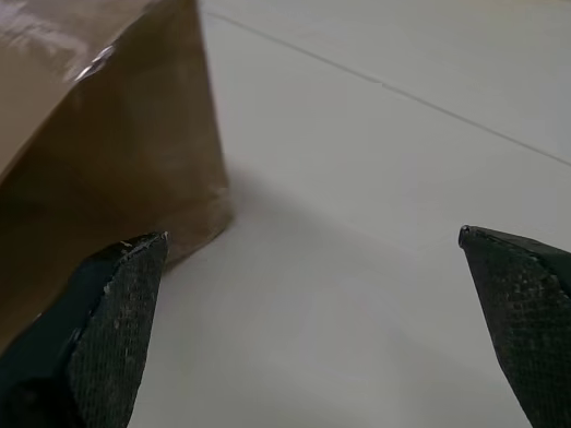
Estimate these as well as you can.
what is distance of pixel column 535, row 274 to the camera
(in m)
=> 0.076 metres
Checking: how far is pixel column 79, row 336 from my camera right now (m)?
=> 0.060 metres
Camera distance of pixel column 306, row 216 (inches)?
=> 8.0 inches
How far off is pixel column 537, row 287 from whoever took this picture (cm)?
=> 7.6 centimetres
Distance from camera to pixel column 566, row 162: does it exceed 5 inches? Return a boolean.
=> True
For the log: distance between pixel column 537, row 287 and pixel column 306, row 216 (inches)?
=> 5.2 inches
